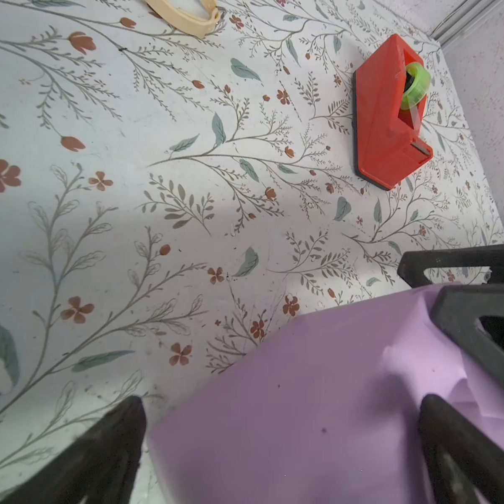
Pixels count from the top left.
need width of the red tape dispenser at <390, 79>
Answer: 81 mm
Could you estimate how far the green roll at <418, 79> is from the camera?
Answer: 311 mm
